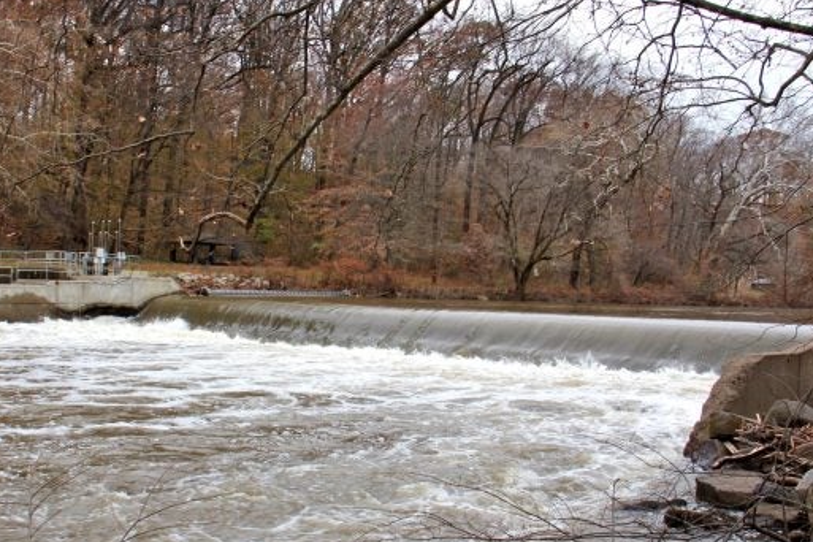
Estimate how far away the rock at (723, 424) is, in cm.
880.5
